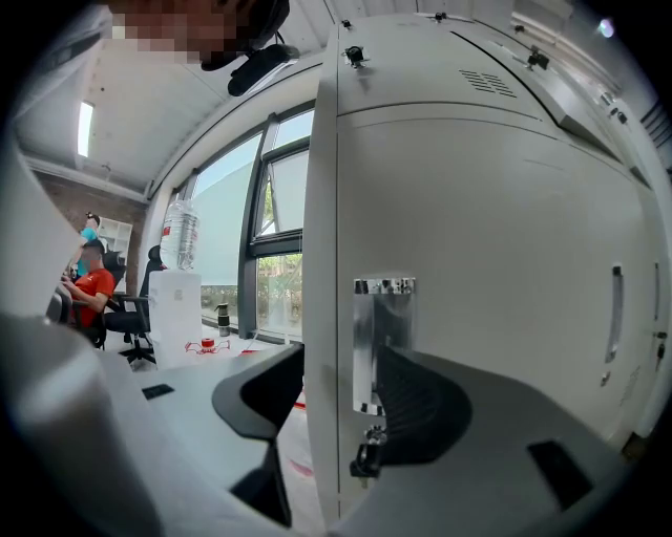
From where the picture was taken, pixel 475,245 is about 9 cm away.
In this image, the depth of the locker door at pixel 473,242 is roughly 9 cm.
The real-world distance between the tall polished chrome handle plate at pixel 383,337 and the locker door at pixel 473,242 is approximately 9 cm.
Measured point to point, pixel 273,282 and pixel 240,173 are 124 cm apart.
Pixel 235,163 lies at roughly 143 cm from the camera.
